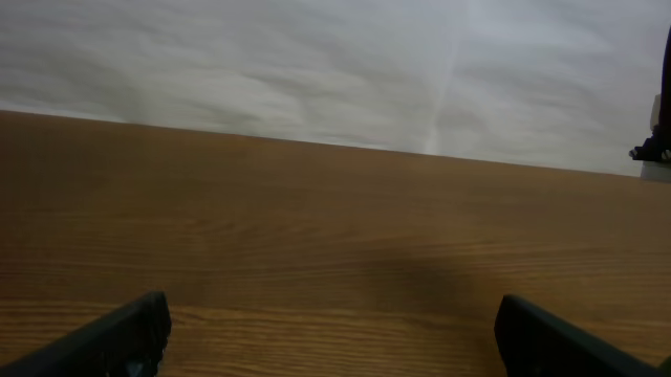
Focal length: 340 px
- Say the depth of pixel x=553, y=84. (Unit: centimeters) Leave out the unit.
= 61.7
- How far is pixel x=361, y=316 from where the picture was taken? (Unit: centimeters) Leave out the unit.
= 31.2
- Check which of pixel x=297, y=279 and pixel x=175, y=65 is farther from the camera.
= pixel x=175, y=65
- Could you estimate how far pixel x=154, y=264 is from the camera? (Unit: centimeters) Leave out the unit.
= 33.3
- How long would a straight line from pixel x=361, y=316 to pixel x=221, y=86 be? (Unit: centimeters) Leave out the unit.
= 46.0
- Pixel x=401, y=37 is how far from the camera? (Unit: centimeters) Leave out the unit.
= 56.3
